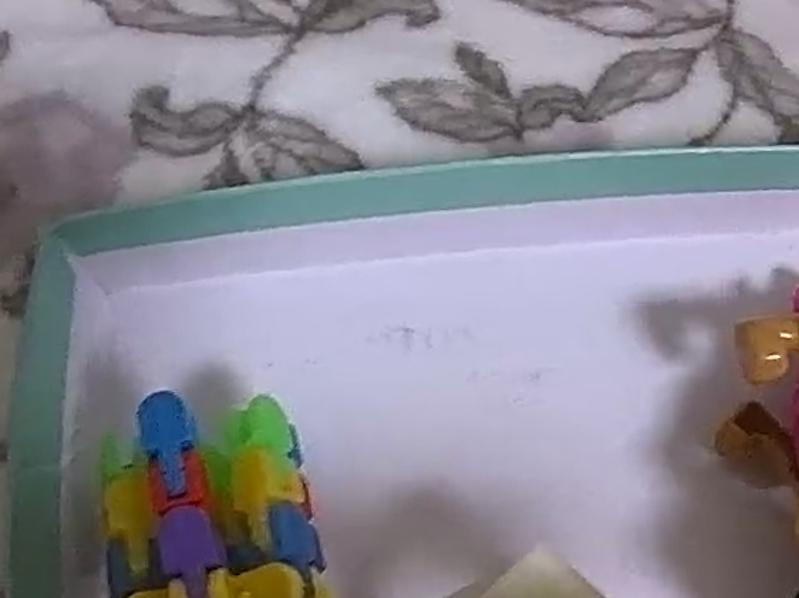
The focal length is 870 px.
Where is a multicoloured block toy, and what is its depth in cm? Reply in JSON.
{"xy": [208, 526], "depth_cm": 13.4}
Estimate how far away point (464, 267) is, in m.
0.184
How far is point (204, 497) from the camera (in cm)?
13.6
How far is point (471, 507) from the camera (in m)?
0.169
